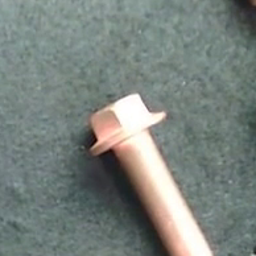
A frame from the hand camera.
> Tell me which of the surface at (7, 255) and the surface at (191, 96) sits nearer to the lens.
the surface at (7, 255)
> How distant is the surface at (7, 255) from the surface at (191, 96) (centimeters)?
6.8 centimeters
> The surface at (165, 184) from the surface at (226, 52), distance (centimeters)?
4.9 centimeters
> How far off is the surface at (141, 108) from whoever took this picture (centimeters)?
15.5 centimeters
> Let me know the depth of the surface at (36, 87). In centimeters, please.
16.4 centimeters
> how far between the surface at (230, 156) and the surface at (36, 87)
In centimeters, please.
5.7 centimeters
